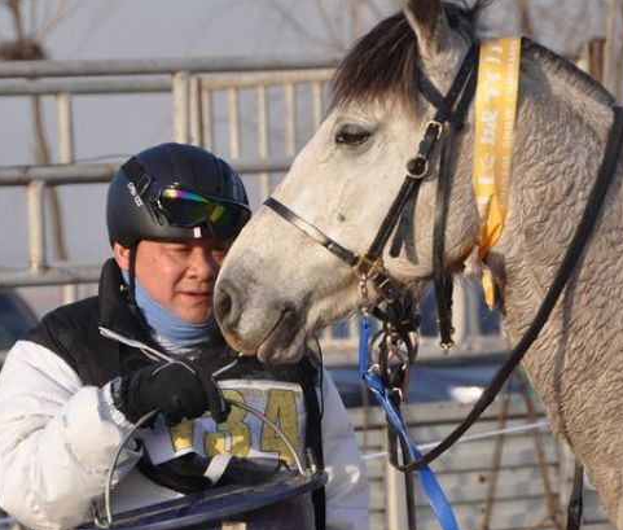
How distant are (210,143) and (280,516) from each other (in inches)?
300

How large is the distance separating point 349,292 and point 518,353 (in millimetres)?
422

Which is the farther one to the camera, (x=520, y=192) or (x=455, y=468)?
(x=455, y=468)

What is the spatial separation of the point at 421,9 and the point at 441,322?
0.83 metres

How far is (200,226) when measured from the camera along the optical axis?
6.39m

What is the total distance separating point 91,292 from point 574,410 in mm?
10560

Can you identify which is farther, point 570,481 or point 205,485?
point 570,481

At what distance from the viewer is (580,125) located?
6.00m

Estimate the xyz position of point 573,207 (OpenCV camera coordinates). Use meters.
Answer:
(0.60, -0.13, 5.91)

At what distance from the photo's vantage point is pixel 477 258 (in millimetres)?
6091

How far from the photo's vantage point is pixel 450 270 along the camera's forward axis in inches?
237

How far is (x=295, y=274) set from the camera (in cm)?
591

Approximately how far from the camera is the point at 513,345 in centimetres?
623

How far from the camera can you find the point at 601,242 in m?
5.89

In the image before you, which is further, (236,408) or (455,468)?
(455,468)

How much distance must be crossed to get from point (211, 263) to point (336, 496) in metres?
0.74

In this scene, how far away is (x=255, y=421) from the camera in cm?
622

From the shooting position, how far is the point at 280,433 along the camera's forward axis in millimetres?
5605

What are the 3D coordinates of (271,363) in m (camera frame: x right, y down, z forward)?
(-0.10, 0.23, 6.10)

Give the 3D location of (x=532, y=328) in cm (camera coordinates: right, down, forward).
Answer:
(51, 15, 589)

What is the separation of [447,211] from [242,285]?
0.50 meters
